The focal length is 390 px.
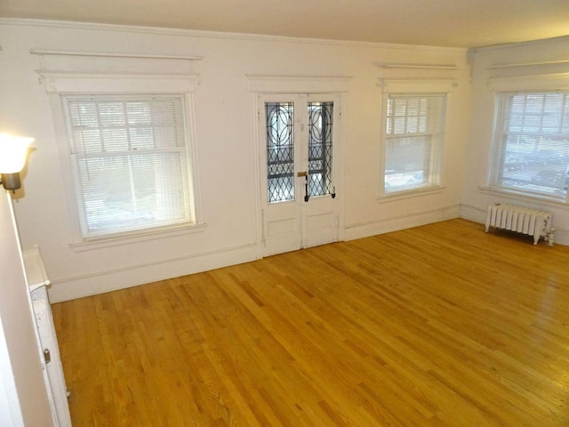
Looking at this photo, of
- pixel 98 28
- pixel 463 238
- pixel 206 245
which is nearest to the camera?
pixel 98 28

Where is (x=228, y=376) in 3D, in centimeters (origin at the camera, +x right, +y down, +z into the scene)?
(-42, 122, 290)

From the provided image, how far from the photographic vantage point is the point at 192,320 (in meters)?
3.66

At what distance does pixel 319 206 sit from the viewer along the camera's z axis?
17.8 feet

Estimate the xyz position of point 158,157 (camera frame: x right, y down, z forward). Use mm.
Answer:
(-1406, -631, 4328)

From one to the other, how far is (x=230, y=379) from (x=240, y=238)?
89.6 inches

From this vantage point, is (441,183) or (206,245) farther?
(441,183)

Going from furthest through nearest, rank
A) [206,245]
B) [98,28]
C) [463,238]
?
1. [463,238]
2. [206,245]
3. [98,28]

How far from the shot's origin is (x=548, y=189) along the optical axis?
5.58 m

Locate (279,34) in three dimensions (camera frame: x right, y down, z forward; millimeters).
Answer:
(-56, -2067, 4469)

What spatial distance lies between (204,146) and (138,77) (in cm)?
98

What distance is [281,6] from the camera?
126 inches

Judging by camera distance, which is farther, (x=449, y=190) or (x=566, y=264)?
(x=449, y=190)

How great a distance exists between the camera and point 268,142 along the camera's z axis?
16.1 feet

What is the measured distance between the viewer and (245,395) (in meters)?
2.71

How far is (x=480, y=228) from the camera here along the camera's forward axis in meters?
6.29

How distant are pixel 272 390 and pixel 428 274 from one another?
2.62 m

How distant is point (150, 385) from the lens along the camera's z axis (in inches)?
111

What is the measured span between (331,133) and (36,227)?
365cm

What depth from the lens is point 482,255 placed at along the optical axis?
5.15m

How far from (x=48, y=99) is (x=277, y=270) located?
3.00 metres

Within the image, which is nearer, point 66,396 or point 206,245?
point 66,396

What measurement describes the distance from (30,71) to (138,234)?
1854mm
